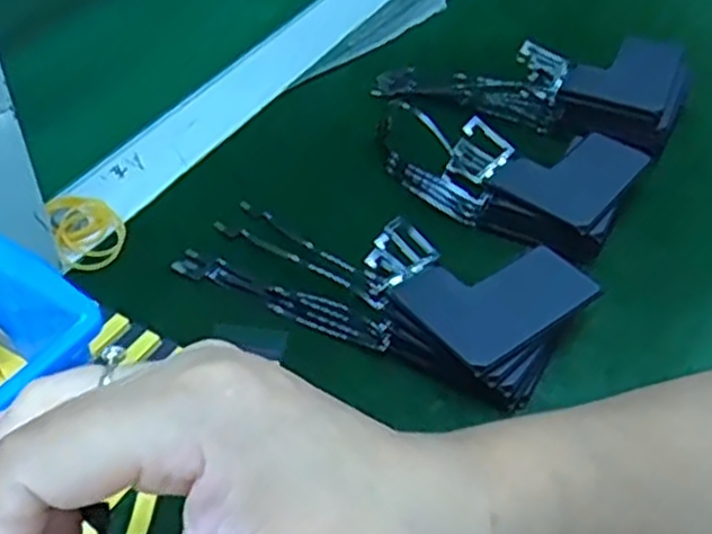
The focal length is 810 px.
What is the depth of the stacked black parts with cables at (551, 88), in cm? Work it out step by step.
Opposite edges: (381, 74), (672, 131)
Physical size ~ 17.8 cm
Apparent size = sqrt((672 - 381)**2 + (131 - 74)**2) = 297 px
Distance from the camera = focal length * physical size / apparent size = 810 * 17.8 / 297 = 48.5 cm
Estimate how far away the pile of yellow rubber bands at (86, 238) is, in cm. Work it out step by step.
Opposite edges: (51, 231), (127, 231)
Physical size ~ 3.7 cm
Apparent size = 127 - 51 = 76 px
Distance from the camera = focal length * physical size / apparent size = 810 * 3.7 / 76 = 39.4 cm
